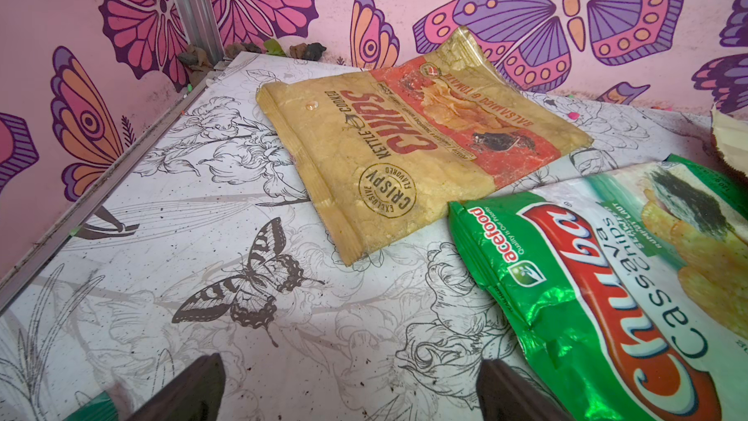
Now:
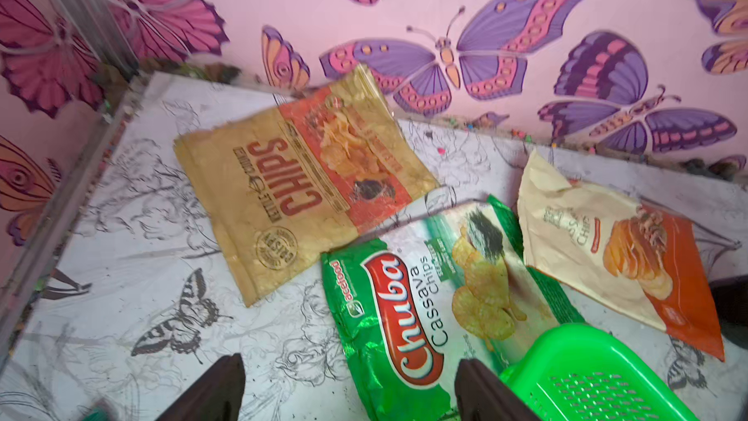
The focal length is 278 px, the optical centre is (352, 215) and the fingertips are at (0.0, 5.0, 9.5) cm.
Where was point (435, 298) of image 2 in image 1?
[651, 276]
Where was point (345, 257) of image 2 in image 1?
[490, 205]
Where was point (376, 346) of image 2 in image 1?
[584, 336]
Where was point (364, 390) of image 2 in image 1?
[581, 420]
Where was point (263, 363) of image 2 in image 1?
[376, 357]
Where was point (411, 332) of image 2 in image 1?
[637, 324]
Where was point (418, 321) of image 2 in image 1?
[640, 307]
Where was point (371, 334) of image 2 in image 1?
[568, 316]
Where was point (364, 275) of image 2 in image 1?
[528, 227]
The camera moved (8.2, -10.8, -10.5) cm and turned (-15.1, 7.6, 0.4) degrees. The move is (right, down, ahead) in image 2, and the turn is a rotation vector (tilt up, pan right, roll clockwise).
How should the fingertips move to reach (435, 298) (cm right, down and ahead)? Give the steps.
In image 1: (651, 276)
Lens distortion: small
With the camera's turn undone = (651, 276) rotated by (15.1, -7.6, -0.4) degrees = (577, 197)
Disparity in x = 577 - 435 = 142 px
Pixels from centre = 577 - 352 = 225 px
Depth = (focal length * move right - pixels from centre * move ahead) / disparity = (278 * 8.2 - 225 * (-10.5)) / 142 = (2279.6 - (-2362.5)) / 142 = 4642.1 / 142 = 32.7 cm
Right of the camera: about 9.8 cm
Down from the camera: about 9.2 cm
Offset = (right, down, depth) - fingertips = (9.8, 9.2, 32.7) - (0.0, 5.0, 9.5) = (9.8, 4.2, 23.2) cm
Between the fingers? no
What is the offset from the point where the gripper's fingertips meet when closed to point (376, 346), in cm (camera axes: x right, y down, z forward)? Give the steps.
In image 1: (584, 336)
Lens distortion: small
With the camera's turn undone = (584, 336) rotated by (15.1, -7.6, -0.4) degrees = (515, 248)
Disparity in x = 515 - 376 = 139 px
Pixels from centre = 515 - 352 = 163 px
Depth = (focal length * move right - pixels from centre * move ahead) / disparity = (278 * 8.2 - 163 * (-10.5)) / 139 = (2279.6 - (-1711.5)) / 139 = 3991.1 / 139 = 28.7 cm
Right of the camera: about 2.5 cm
Down from the camera: about 12.7 cm
Offset = (right, down, depth) - fingertips = (2.5, 12.7, 28.7) - (0.0, 5.0, 9.5) = (2.5, 7.7, 19.2) cm
Between the fingers? no
